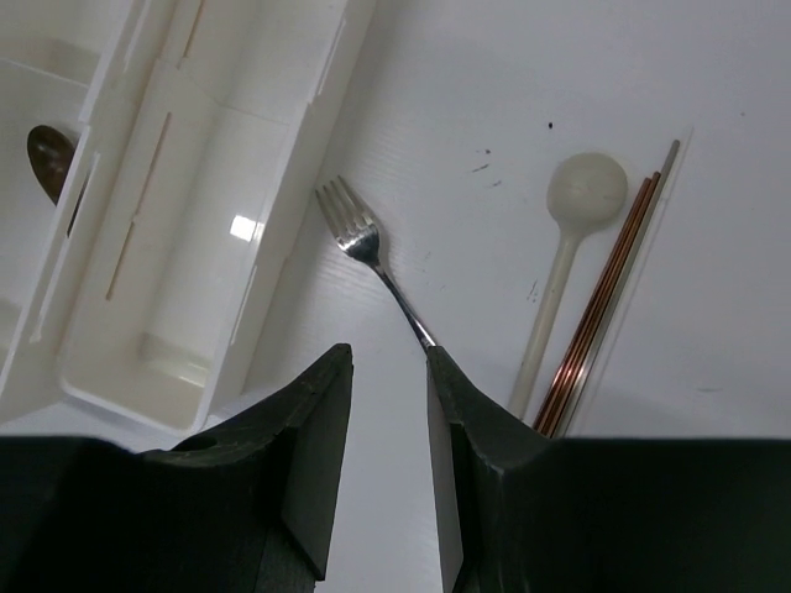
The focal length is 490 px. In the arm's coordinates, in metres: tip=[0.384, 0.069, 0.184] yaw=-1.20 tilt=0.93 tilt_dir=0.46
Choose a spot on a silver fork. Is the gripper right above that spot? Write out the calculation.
Silver fork: at (350, 219)
Going straight down, the gripper lands at: (429, 337)
Gap right in the picture: about -0.051 m
Gap up in the picture: about 0.077 m
Picture right, in the arm's axes = (cos(yaw), sin(yaw)) = (cos(-1.20), sin(-1.20)) = (0.362, -0.932)
Picture up, in the arm's axes = (-sin(yaw), cos(yaw)) = (0.932, 0.362)
Move = gap right * picture right + gap up * picture up = -0.051 * (0.362, -0.932) + 0.077 * (0.932, 0.362) = (0.053, 0.075) m
Target = tip + move = (0.384, 0.069) + (0.053, 0.075) = (0.437, 0.144) m
Distance to move = sqrt(0.053^2 + 0.075^2) = 0.092 m
Lined up (within 0.02 m)? 0.092 >= 0.02, so no
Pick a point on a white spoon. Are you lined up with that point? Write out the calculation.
White spoon: at (586, 197)
Going straight down, the gripper lands at: (429, 337)
Gap right in the picture: about 0.094 m
Gap up in the picture: about 0.085 m
Picture right, in the arm's axes = (cos(yaw), sin(yaw)) = (cos(-1.20), sin(-1.20)) = (0.362, -0.932)
Picture up, in the arm's axes = (-sin(yaw), cos(yaw)) = (0.932, 0.362)
Move = gap right * picture right + gap up * picture up = 0.094 * (0.362, -0.932) + 0.085 * (0.932, 0.362) = (0.113, -0.057) m
Target = tip + move = (0.384, 0.069) + (0.113, -0.057) = (0.497, 0.012) m
Distance to move = sqrt(0.113^2 + (-0.057)^2) = 0.127 m
Lined up (within 0.02 m)? 0.127 >= 0.02, so no
